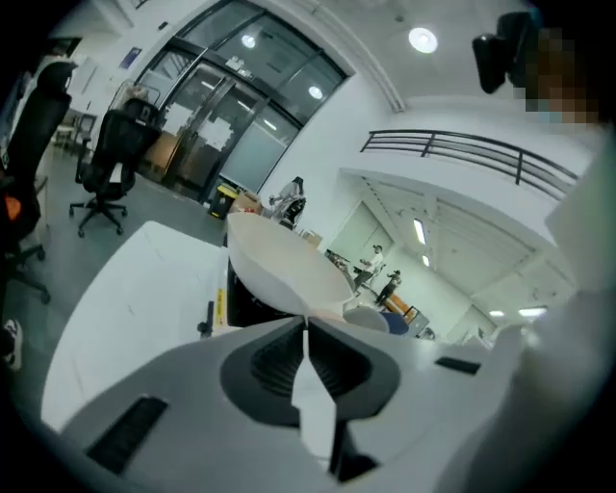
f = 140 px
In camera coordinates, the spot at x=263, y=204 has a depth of 9.3 ft.
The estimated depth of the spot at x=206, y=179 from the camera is 7.5 ft.
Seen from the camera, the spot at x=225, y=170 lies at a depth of 7.9 ft.
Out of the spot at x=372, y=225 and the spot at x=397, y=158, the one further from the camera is the spot at x=372, y=225.
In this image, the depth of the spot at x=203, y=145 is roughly 6.5 ft.
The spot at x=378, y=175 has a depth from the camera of 7.8 ft.
